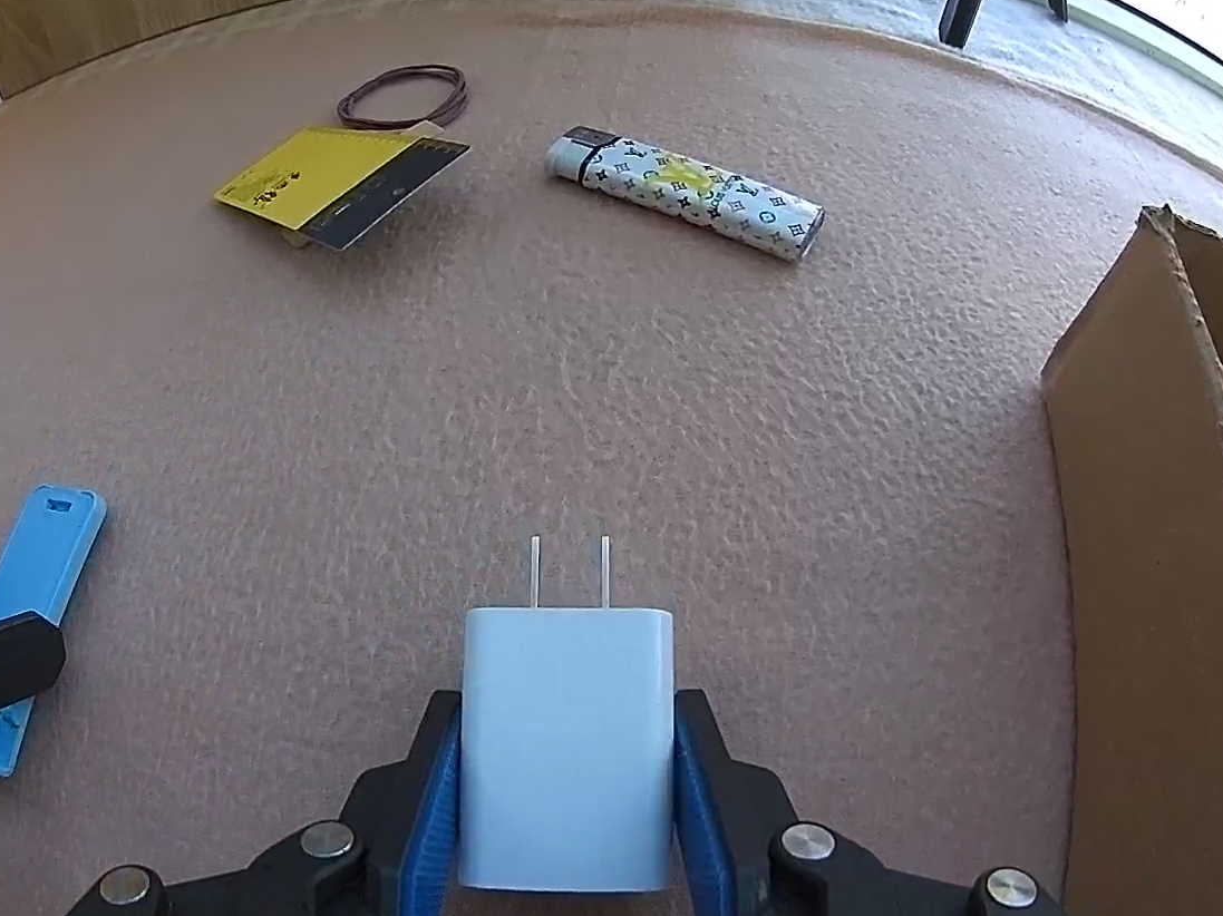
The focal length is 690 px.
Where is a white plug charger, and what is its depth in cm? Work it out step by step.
Position in the image: (568, 742)
Opposite edges: (462, 712), (674, 715)
Size in the image = sqrt((674 - 462)^2 + (715 - 712)^2) = 212 px
Actual size ≈ 3.3 cm
Distance from the camera = focal length * actual size / size in the image = 690 * 3.3 / 212 = 10.7 cm
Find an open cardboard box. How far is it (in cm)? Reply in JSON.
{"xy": [1141, 541], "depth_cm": 10.0}
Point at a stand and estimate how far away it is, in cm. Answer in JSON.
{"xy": [48, 541], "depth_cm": 14.2}
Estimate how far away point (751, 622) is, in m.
0.133
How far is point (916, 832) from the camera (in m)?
0.112
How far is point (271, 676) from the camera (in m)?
0.134
